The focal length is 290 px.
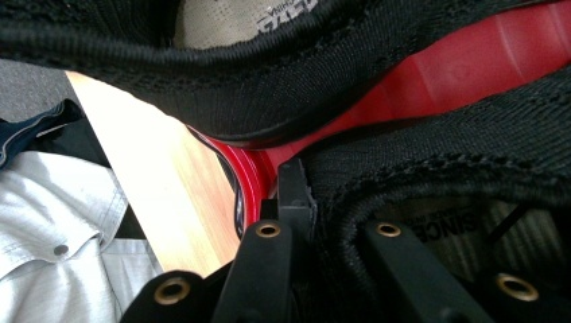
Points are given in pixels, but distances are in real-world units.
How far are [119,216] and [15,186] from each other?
14.1 cm

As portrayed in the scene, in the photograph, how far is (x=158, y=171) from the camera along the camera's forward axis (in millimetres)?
453

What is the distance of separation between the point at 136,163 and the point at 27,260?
0.17 metres

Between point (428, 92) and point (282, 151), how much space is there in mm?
79

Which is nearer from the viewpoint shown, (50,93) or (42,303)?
(42,303)

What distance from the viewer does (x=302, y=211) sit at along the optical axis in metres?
0.08

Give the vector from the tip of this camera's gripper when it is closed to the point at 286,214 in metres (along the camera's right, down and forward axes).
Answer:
(-0.009, 0.008, -0.030)

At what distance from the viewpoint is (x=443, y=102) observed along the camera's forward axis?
138 millimetres

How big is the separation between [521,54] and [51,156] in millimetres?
583

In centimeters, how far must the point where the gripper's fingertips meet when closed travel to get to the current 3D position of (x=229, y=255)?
40.0

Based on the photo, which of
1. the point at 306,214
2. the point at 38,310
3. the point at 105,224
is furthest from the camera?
the point at 105,224

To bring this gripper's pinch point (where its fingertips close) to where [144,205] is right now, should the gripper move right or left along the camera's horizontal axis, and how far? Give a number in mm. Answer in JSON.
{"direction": "left", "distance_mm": 225}

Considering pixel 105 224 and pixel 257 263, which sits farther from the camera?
pixel 105 224

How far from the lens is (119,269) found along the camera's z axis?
0.46 metres

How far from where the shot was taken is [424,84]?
0.453 ft

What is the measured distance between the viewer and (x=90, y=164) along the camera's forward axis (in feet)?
1.55

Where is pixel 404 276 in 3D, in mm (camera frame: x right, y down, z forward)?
(23, 23, 57)

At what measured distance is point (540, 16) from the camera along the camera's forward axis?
12.5 cm

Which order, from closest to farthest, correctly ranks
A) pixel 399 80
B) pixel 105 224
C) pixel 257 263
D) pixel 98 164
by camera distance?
pixel 257 263 → pixel 399 80 → pixel 105 224 → pixel 98 164

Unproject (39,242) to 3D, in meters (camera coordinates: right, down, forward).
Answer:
(-0.330, 0.110, 0.391)

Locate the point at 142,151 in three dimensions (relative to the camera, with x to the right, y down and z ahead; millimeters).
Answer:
(-220, -15, 449)

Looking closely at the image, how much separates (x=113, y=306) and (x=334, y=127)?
1.576 feet

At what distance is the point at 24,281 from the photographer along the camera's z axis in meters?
0.37

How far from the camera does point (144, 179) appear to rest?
1.474 feet

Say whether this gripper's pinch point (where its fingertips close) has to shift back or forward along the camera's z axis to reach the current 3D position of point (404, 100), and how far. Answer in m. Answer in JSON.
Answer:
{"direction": "forward", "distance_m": 0.029}

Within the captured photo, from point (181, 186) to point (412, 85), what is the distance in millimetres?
398

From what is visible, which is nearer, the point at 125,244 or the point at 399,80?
the point at 399,80
